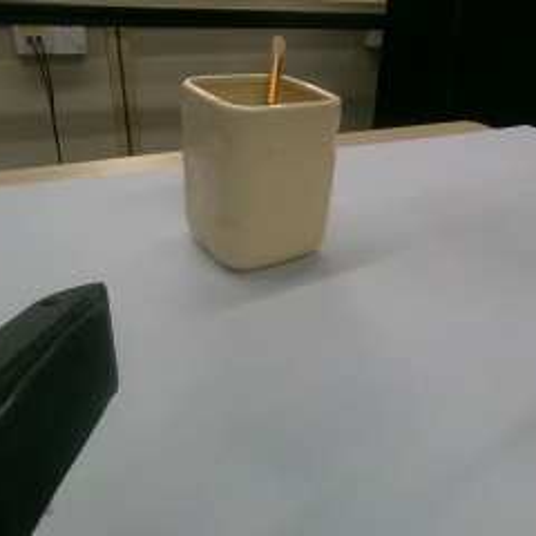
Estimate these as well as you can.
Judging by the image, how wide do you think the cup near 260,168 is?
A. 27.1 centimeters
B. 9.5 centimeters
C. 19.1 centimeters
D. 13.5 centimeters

B. 9.5 centimeters

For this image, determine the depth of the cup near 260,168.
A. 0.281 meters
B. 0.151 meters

A. 0.281 meters

